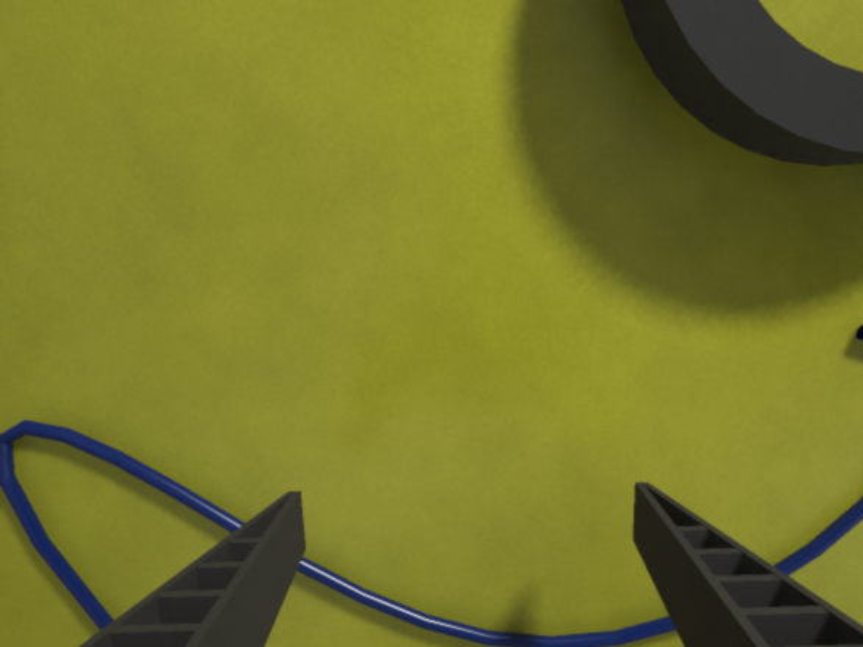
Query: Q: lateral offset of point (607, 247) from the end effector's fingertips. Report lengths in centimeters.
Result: Right 3.3cm
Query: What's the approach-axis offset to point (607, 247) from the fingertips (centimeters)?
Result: About 2.5cm
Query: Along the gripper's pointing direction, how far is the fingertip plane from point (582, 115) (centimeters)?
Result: About 2.5cm
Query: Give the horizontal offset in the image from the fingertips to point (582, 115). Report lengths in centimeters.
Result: Right 2.6cm
